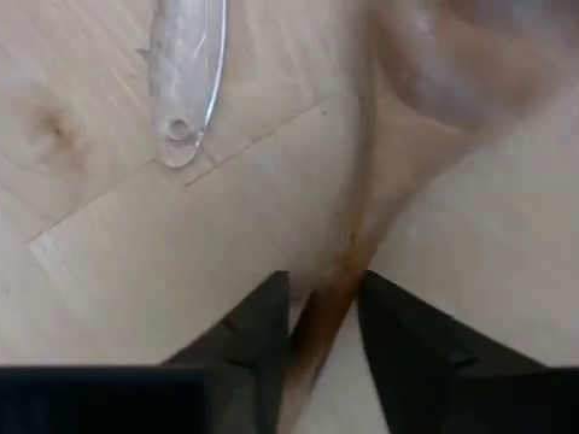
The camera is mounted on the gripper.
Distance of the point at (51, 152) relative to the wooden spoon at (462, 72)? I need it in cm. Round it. 10 centimetres
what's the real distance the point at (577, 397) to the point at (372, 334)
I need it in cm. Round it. 6 centimetres
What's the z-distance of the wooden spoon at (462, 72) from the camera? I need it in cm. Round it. 9 centimetres
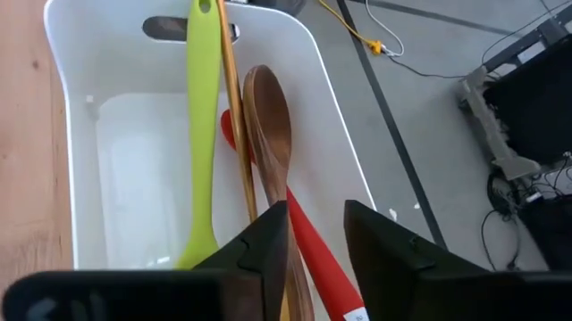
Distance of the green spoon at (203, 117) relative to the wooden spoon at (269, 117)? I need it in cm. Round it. 4 centimetres
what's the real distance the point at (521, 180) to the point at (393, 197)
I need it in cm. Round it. 103 centimetres
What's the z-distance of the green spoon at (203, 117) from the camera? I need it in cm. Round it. 14 centimetres
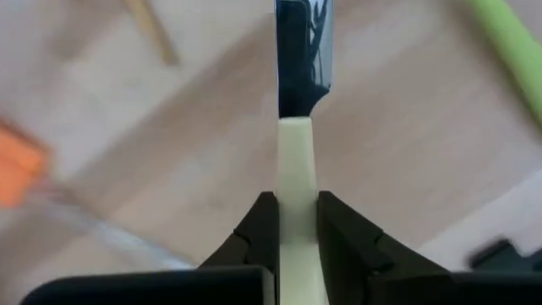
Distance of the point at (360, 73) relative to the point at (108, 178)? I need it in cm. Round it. 13 centimetres
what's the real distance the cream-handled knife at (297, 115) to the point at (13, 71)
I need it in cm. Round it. 13 centimetres
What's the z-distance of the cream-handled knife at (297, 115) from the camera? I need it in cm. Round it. 9 centimetres
